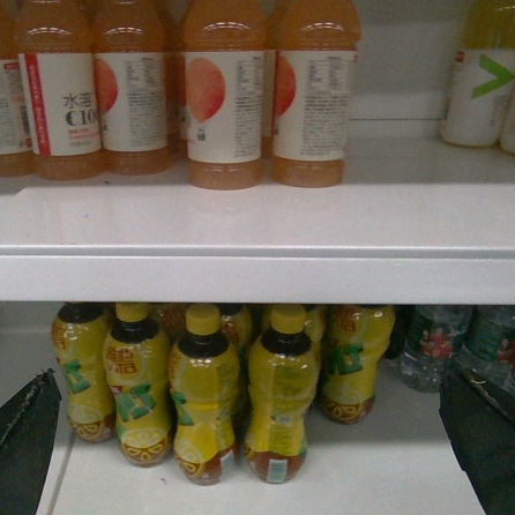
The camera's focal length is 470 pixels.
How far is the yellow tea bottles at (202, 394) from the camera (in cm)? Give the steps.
True size ≈ 6.4 cm
Opposite edges: (171, 394), (239, 394)
Apparent size = 239 - 171 = 68 px
Depth = focal length × true size / apparent size = 470 × 6.4 / 68 = 44.2 cm
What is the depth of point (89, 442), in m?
0.541
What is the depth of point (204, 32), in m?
0.339
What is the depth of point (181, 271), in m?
0.285
